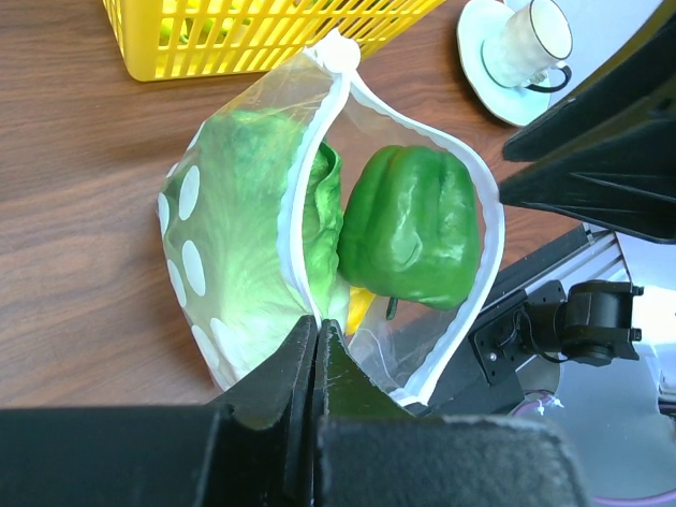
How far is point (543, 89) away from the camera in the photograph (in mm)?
610

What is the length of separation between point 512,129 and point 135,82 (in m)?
0.514

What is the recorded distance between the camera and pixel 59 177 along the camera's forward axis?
13.08 inches

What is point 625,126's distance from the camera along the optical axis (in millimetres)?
169

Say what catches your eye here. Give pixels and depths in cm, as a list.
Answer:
- zip-top bag [191,228]: 23.3 cm

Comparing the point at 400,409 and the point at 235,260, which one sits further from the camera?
the point at 235,260

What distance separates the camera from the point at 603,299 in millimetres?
440

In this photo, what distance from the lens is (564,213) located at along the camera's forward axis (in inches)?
8.15

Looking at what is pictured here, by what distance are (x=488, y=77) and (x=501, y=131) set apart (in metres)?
0.079

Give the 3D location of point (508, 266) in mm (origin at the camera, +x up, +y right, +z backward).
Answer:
(-19, 236, -577)

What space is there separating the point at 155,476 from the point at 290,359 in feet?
0.228

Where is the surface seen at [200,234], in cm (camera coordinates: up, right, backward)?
(1.0, -7.4, -22.6)

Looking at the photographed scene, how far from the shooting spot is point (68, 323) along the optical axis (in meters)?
0.319

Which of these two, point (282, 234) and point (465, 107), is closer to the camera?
point (282, 234)

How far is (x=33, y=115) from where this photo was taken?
13.02 inches

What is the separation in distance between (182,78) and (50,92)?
108 millimetres

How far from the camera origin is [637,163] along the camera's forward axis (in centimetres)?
17.6

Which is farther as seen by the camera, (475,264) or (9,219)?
(9,219)
